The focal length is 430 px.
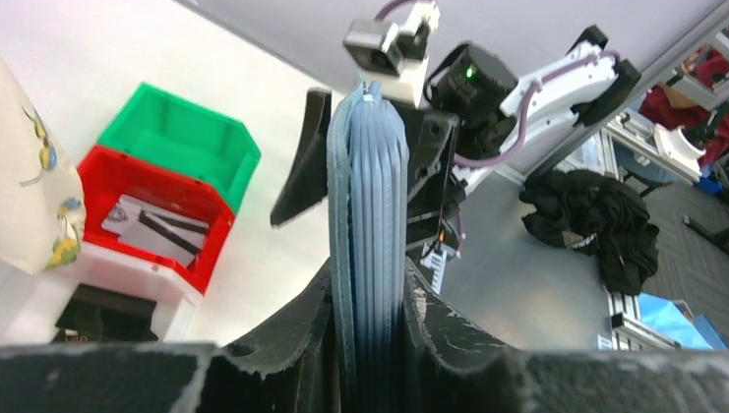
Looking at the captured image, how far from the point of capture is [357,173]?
8.8cm

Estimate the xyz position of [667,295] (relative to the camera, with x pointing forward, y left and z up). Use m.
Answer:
(2.473, -1.810, -0.532)

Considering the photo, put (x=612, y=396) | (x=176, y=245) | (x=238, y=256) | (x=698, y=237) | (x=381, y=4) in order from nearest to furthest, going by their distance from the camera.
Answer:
1. (x=612, y=396)
2. (x=176, y=245)
3. (x=238, y=256)
4. (x=381, y=4)
5. (x=698, y=237)

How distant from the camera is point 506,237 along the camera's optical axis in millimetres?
827

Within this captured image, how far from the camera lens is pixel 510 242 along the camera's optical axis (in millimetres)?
823

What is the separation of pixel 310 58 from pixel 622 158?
104.2 centimetres

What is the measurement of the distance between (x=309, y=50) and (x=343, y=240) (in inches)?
34.56

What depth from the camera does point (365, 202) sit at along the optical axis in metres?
0.089

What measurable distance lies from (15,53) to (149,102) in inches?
8.51

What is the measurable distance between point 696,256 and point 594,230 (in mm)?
2724

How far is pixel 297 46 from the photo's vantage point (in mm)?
896

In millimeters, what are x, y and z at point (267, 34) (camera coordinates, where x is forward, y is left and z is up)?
(895, 204, 360)

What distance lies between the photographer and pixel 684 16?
2.165ft

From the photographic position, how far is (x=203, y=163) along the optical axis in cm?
63.2

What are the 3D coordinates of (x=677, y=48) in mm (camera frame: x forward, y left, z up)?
(680, -513, 259)

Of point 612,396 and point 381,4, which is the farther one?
point 381,4

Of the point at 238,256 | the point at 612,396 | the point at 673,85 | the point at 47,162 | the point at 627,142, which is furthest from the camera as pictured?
the point at 627,142

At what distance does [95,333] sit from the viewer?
1.508 ft

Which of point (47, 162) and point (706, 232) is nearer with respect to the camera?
point (47, 162)

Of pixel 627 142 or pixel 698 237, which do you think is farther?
pixel 698 237

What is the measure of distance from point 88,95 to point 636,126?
1.475 metres

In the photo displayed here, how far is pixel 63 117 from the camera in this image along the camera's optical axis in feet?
1.928

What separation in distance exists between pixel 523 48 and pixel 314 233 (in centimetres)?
50.8
